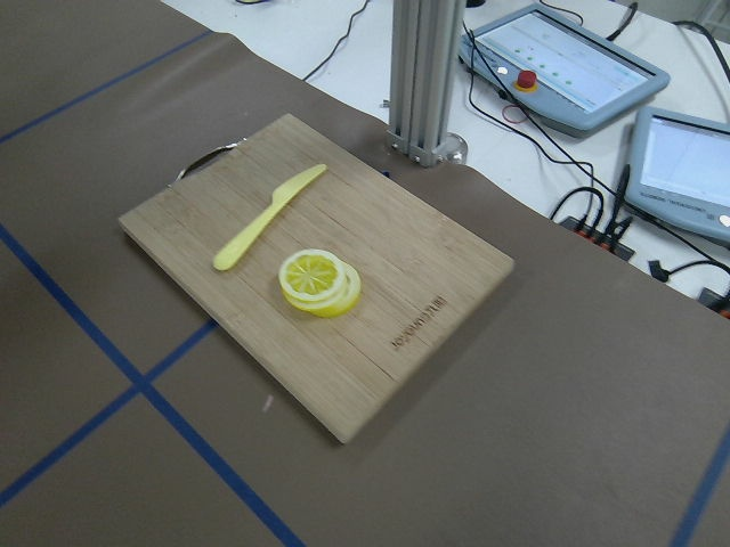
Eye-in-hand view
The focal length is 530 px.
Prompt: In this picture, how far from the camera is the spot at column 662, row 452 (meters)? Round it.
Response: Estimated at 0.42 m.

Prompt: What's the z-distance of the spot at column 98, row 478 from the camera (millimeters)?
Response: 407 mm or so.

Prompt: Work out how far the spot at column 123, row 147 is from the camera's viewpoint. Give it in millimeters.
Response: Depth: 633 mm.

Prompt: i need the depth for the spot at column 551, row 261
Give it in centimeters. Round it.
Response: The depth is 53 cm.

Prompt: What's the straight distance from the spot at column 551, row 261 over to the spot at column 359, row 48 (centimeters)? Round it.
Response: That's roughly 61 cm.

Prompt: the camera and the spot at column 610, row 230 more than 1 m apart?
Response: Nope.

